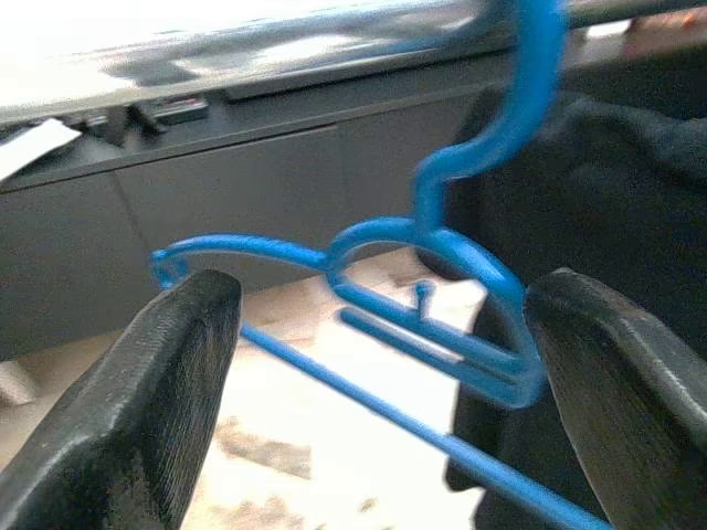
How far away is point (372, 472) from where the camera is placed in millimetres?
857

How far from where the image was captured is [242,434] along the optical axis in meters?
0.928

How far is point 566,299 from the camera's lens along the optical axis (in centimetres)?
8.4

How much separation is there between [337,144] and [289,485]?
25.48 inches

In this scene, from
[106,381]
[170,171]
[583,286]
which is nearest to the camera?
[106,381]

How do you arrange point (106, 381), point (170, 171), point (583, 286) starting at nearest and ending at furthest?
point (106, 381), point (583, 286), point (170, 171)

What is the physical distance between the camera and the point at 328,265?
189 mm

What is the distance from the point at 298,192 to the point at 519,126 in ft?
2.586

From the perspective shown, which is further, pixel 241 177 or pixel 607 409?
pixel 241 177

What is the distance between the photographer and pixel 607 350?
7.0 centimetres

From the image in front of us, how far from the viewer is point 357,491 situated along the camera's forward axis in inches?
32.66

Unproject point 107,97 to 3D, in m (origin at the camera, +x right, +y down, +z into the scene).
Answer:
(-0.060, -0.040, 0.107)

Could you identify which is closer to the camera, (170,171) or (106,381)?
(106,381)

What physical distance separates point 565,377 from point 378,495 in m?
0.843

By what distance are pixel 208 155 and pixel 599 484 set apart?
79.9cm

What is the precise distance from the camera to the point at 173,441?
2.47 inches

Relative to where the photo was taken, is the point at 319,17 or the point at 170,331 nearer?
the point at 170,331

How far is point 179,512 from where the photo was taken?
69mm

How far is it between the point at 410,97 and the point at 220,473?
80.6 centimetres

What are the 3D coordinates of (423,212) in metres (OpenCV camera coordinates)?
(0.019, -0.015, 0.132)

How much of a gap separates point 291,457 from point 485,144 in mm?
896

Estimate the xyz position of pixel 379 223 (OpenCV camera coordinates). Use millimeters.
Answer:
(8, -14, 155)

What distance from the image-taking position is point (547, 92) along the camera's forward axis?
9.2 cm
